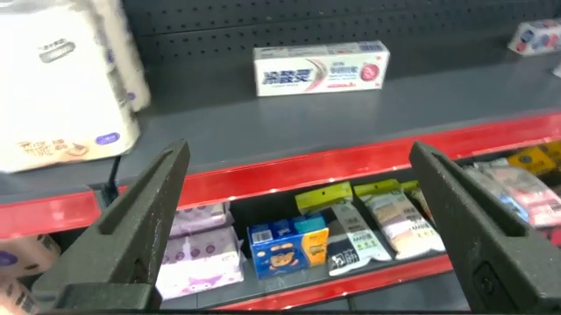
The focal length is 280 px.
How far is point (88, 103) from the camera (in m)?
0.311
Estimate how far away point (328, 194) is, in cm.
79.5
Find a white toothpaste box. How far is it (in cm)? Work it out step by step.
Location: (321, 68)
Opposite edges: (255, 72), (388, 64)
Apparent span = √((388 − 255)² + (72 − 64)²) = 133 px
Physical span ≈ 19.7 cm
Depth = focal length × physical span ÷ apparent span = 280 × 19.7 ÷ 133 = 41.5 cm
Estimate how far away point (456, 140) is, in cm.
37.1
